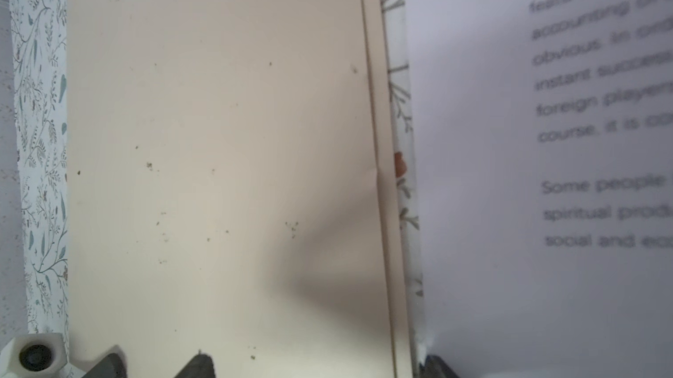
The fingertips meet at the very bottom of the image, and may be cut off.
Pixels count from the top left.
### How much lateral travel brings the tool tip in line with the printed text sheet at [584, 176] (inches)? A rough figure will do.
3 inches right

